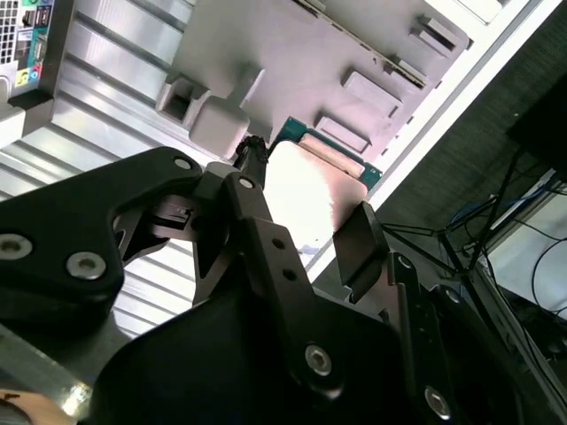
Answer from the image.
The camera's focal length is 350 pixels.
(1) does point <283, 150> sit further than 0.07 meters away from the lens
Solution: Yes
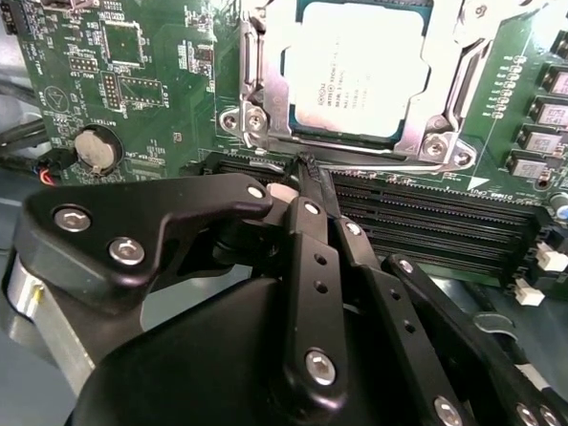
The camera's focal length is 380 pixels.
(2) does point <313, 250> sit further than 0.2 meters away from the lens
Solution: No
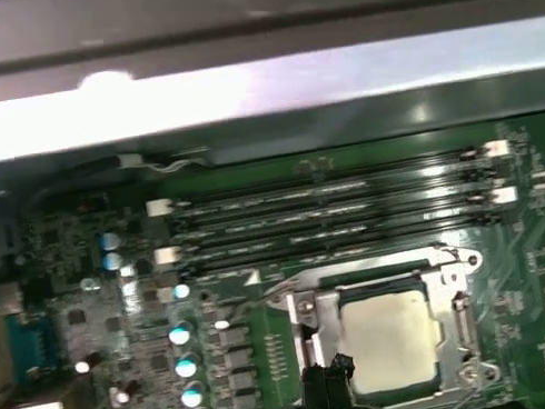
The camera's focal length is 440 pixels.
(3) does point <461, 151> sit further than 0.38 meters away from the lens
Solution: No
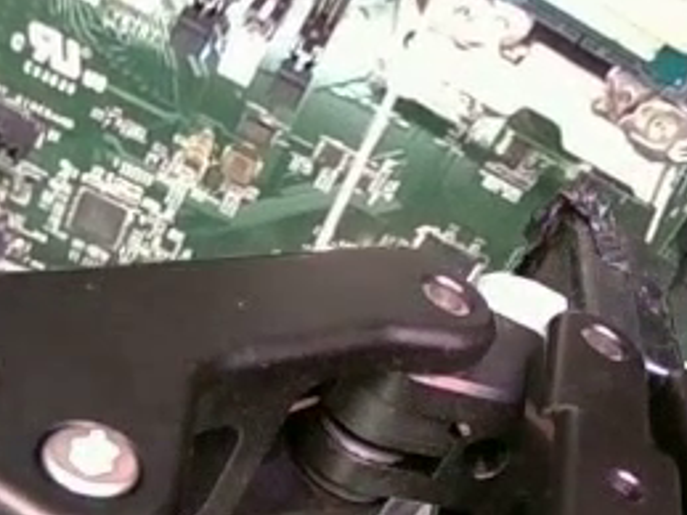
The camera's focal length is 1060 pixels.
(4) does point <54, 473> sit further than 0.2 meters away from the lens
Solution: No
